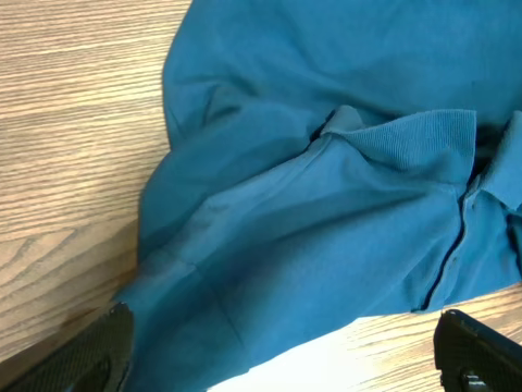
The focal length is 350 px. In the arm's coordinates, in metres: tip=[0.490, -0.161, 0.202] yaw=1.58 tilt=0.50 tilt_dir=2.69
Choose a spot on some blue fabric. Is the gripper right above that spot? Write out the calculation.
Blue fabric: at (424, 119)
Where the gripper would land: (231, 239)
Offset right in the picture: about 0.138 m
Offset up in the picture: about 0.091 m
Picture right, in the arm's axes = (cos(yaw), sin(yaw)) = (cos(1.58), sin(1.58)) = (-0.009, 1.000)
Picture up, in the arm's axes = (-sin(yaw), cos(yaw)) = (-1.000, -0.009)
Move = offset right * picture right + offset up * picture up = 0.138 * (-0.009, 1.000) + 0.091 * (-1.000, -0.009) = (-0.092, 0.137) m
Target = tip + move = (0.490, -0.161) + (-0.092, 0.137) = (0.398, -0.024) m
Distance to move = sqrt((-0.092)^2 + 0.137^2) = 0.165 m
Lined up (within 0.02 m)? 0.165 >= 0.02, so no
